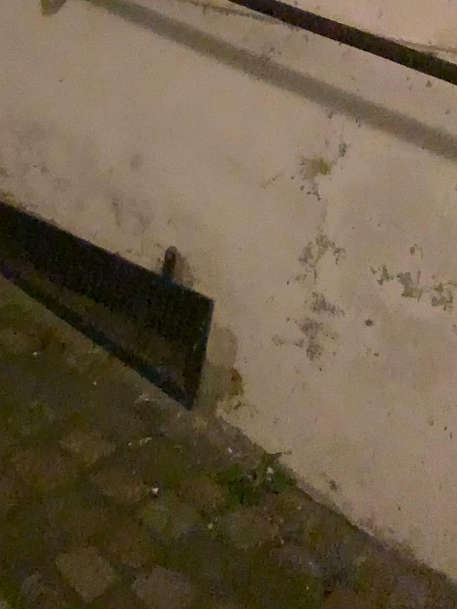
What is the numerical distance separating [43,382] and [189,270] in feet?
1.19

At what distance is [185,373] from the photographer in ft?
6.30

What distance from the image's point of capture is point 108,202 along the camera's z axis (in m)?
1.77

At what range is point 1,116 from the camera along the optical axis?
1890 mm

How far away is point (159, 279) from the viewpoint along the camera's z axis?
1.78 m

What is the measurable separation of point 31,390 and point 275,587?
0.59 meters

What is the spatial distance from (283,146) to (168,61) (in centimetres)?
27

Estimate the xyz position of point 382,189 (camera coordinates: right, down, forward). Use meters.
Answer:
(0.24, -0.18, 1.41)

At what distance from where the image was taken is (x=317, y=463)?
1.67m

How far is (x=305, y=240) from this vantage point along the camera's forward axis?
153 cm

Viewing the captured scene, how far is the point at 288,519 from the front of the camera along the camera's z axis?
5.28 feet

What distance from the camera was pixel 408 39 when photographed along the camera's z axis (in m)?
1.33

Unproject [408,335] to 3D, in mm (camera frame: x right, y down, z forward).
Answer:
(283, 47, 1468)

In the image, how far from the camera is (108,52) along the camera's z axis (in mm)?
1655

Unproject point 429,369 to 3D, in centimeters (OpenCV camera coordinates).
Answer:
(31, 10, 146)
